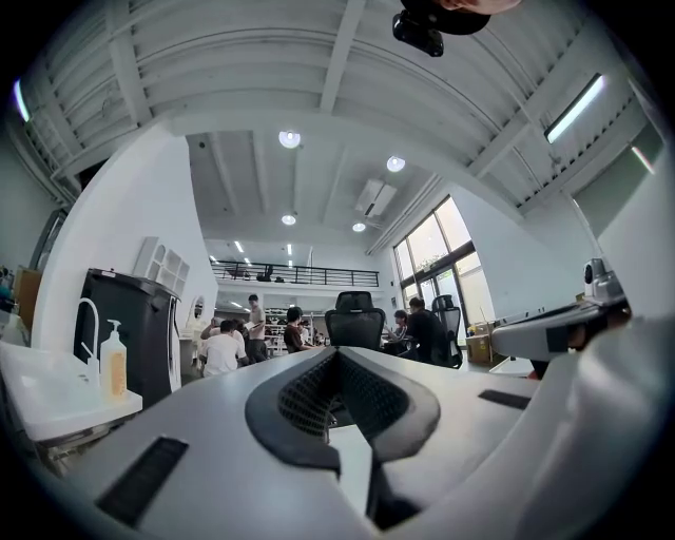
Query: If you stretched a string from the surface at (459, 250) straight to the surface at (334, 234), how long would it be?
Result: 5.01 m
Query: What depth would a depth sensor at the camera report for the surface at (354, 153)?
Result: 4.31 m
Query: Estimate the camera's range to the surface at (208, 218).
Result: 5.61 m
Query: Between the surface at (208, 218) and the surface at (375, 142), what's the distance?
Result: 7.44 m
